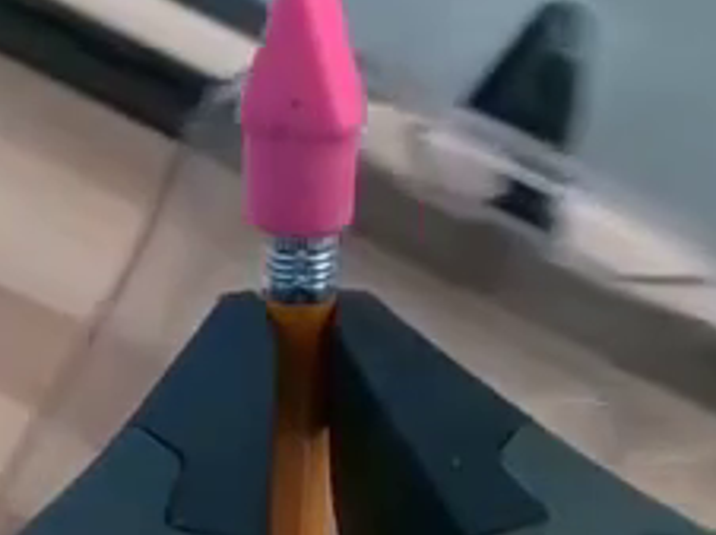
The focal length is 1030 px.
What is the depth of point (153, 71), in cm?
34.0
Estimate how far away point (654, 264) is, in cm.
34.2
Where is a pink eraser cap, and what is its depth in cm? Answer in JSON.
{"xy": [305, 96], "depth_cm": 9.5}
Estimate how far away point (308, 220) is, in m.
0.098
